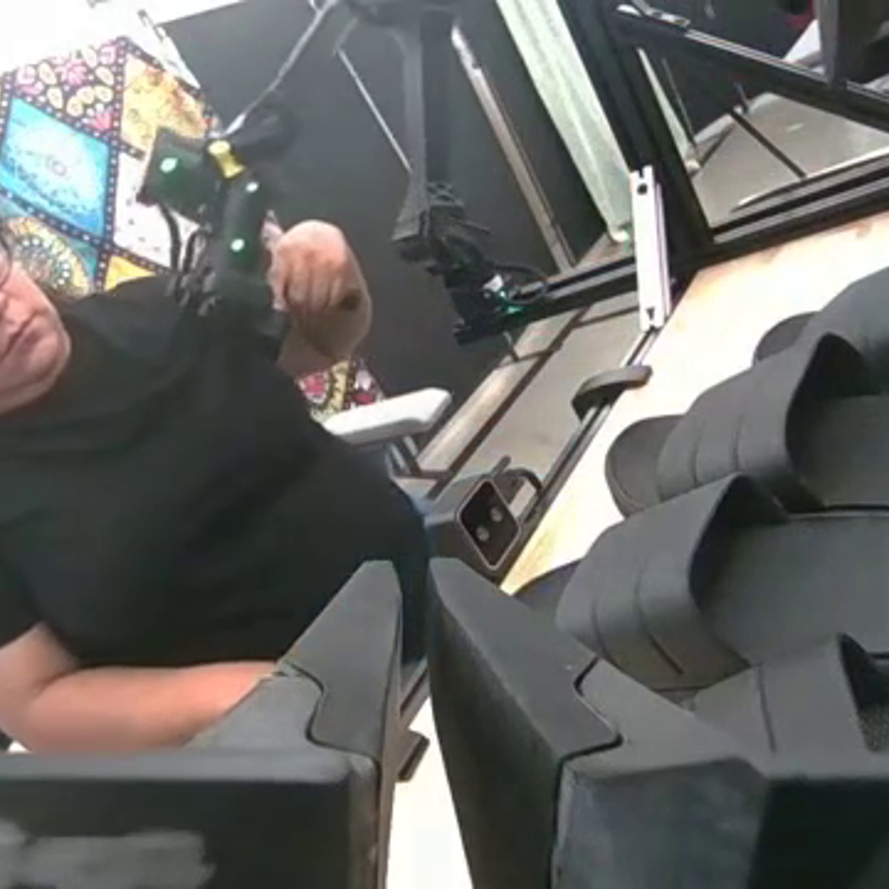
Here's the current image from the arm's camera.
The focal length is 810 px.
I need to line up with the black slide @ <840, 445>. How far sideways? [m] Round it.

right: 0.21

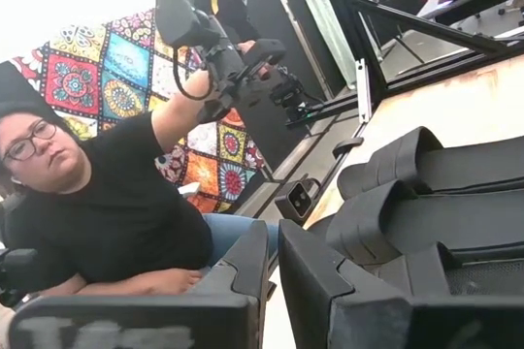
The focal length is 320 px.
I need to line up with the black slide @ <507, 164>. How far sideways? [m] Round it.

right: 0.25

